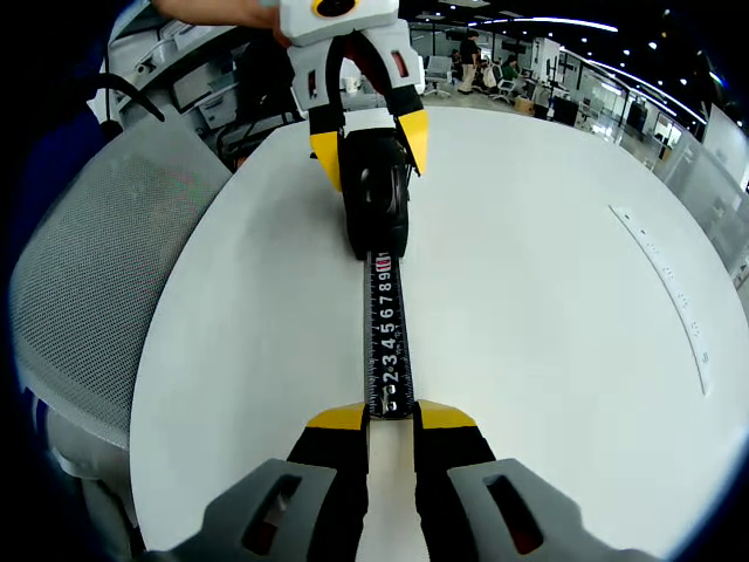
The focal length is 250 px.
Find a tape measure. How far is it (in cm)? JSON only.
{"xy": [389, 383], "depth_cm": 11.8}
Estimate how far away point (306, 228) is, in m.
0.22
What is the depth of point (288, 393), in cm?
13.4
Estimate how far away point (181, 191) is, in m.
0.26
